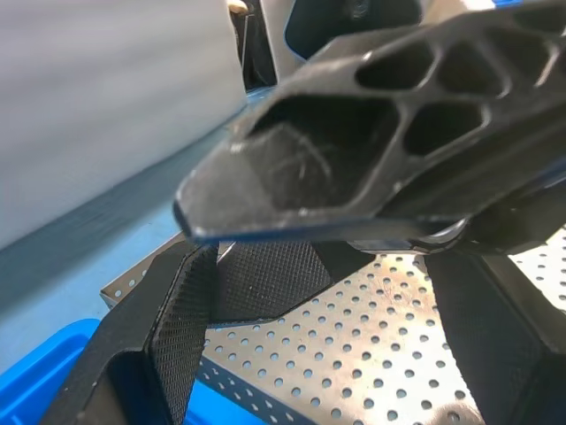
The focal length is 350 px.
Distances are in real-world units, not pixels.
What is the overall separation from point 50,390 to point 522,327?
25.6 centimetres

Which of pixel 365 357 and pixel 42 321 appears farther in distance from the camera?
pixel 42 321

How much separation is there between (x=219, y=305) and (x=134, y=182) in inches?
21.96

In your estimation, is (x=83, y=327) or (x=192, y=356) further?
(x=83, y=327)

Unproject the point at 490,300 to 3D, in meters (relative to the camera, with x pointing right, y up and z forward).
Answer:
(0.041, -0.018, 0.069)

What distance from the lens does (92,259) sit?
0.41 meters

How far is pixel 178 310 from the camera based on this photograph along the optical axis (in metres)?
0.07

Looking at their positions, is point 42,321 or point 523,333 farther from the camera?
point 42,321

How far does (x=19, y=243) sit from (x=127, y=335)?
54.4 centimetres

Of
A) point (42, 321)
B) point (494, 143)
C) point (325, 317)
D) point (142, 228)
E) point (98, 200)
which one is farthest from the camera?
point (98, 200)

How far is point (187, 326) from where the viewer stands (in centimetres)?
7.3

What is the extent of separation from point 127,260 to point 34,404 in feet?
0.64

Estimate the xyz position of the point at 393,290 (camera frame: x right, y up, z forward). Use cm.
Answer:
(8.7, -6.3, 27.8)

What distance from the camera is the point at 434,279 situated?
0.09 m

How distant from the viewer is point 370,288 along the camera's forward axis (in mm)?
284

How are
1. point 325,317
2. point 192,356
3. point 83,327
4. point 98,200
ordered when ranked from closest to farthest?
1. point 192,356
2. point 83,327
3. point 325,317
4. point 98,200

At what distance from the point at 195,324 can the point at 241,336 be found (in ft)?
0.67

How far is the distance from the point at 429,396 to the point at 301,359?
0.272 feet

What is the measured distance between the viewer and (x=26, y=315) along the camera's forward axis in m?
0.34

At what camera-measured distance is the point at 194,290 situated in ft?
0.25

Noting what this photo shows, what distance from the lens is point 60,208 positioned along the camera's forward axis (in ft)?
1.70

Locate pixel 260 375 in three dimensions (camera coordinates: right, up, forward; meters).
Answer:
(-0.017, -0.112, 0.236)

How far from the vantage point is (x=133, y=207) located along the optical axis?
50.8 centimetres
